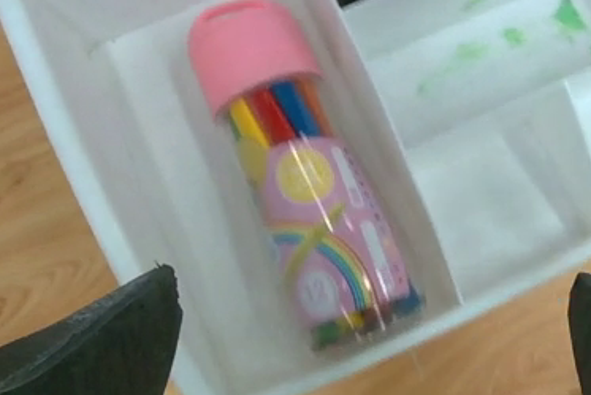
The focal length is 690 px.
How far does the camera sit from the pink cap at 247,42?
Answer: It's roughly 9.4in from the lens.
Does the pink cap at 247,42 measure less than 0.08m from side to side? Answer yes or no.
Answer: Yes.
